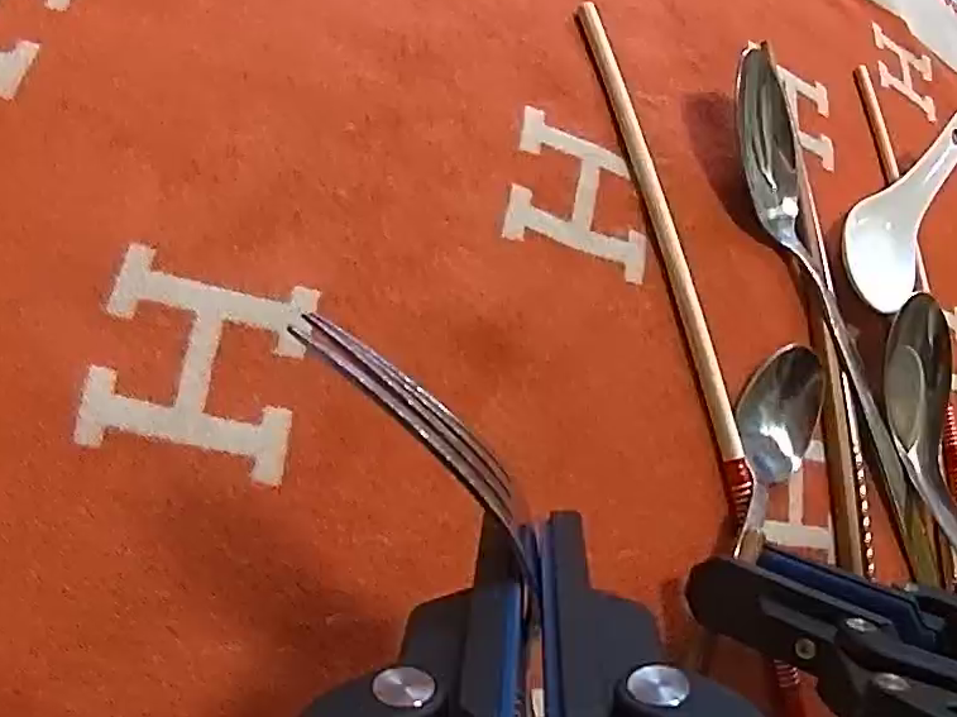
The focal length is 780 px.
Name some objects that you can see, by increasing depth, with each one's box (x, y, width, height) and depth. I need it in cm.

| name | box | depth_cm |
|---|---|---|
| wooden chopstick | [576, 1, 176, 521] | 21.8 |
| metal spoon | [733, 344, 91, 215] | 22.7 |
| wooden chopstick | [800, 168, 75, 411] | 23.1 |
| metal spoon | [736, 44, 205, 541] | 24.4 |

